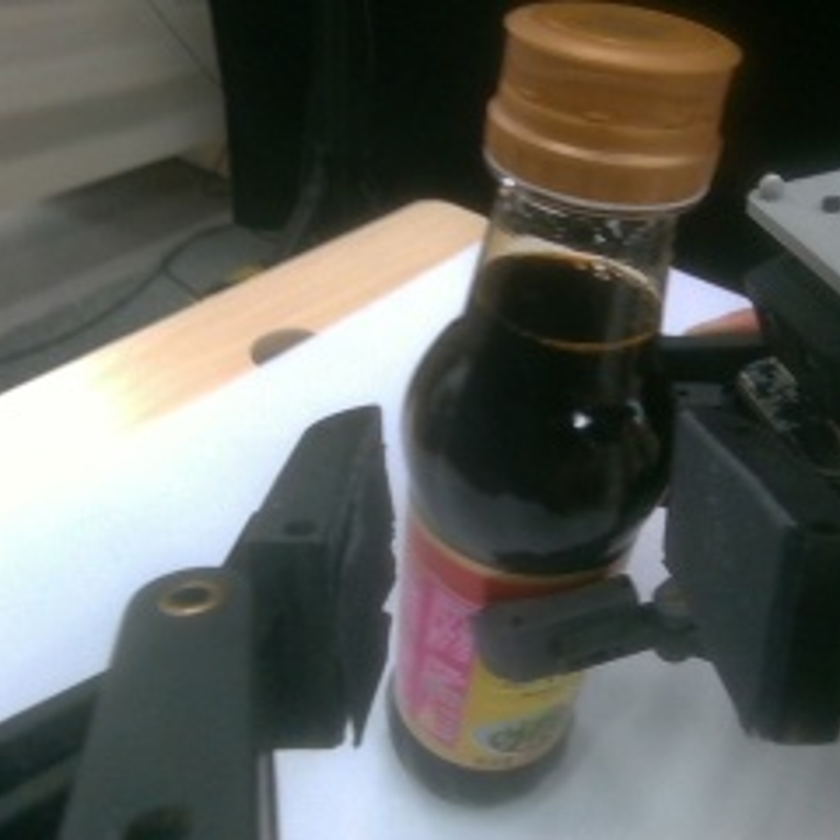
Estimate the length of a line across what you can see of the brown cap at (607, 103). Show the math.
Real size: about 3.6 cm
Edge pixels: (503, 83), (716, 125)
Size in pixels = sqrt((716 - 503)^2 + (125 - 83)^2) = 217 px
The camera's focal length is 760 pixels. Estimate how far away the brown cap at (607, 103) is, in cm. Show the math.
Distance = focal length * real size / size in pixels = 760 * 3.6 / 217 = 12.6 cm
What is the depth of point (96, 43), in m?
1.424
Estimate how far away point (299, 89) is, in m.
1.509
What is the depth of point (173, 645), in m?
0.061
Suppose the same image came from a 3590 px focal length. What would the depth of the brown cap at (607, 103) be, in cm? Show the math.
Distance = focal length * real size / size in pixels = 3590 * 3.6 / 217 = 59.6 cm
